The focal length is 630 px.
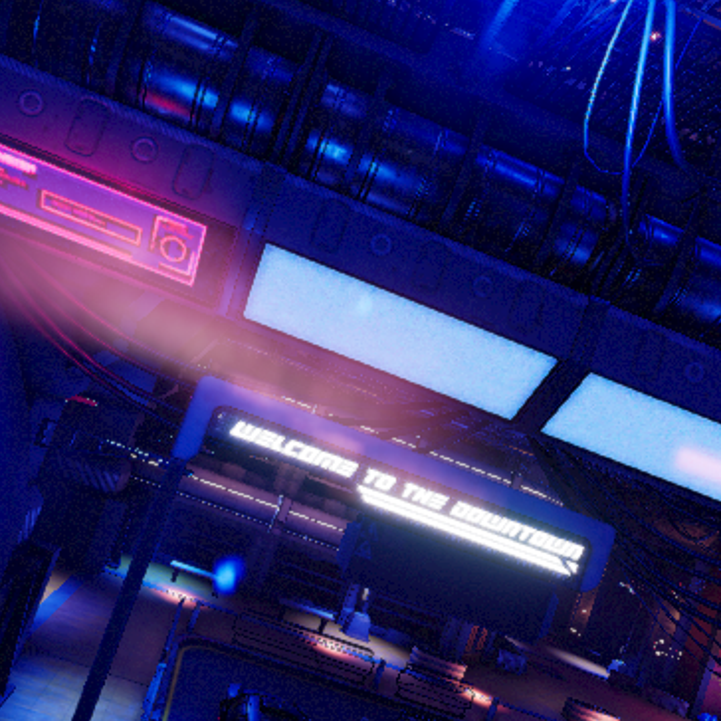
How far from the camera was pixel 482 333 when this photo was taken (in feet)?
31.0

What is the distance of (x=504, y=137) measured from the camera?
10303 millimetres

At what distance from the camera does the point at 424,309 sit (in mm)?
9303

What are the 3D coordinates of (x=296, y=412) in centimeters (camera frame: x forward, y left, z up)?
(721, 76, -63)

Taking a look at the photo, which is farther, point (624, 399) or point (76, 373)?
point (76, 373)

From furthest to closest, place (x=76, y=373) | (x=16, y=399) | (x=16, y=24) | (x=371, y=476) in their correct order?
1. (x=76, y=373)
2. (x=16, y=399)
3. (x=16, y=24)
4. (x=371, y=476)

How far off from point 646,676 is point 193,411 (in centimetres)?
4457

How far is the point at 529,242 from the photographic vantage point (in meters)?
9.88

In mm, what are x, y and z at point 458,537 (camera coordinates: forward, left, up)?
(7469, -1137, -2131)

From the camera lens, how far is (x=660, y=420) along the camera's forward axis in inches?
395

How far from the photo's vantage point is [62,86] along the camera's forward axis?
27.8ft

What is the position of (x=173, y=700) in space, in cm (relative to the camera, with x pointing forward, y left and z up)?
(1496, 477, -865)

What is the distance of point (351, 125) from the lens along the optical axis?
30.7 feet

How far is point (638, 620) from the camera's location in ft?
147

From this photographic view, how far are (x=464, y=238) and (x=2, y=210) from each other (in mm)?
6777

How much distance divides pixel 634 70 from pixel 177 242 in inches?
854

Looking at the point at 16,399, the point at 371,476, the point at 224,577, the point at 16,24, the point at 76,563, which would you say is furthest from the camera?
the point at 224,577

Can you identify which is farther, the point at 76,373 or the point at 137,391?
the point at 76,373

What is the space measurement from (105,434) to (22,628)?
11.2 metres

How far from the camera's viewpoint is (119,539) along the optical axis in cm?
2417

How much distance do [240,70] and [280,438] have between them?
523 centimetres

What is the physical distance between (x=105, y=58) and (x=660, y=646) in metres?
45.6

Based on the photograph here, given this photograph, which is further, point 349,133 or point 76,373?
point 76,373
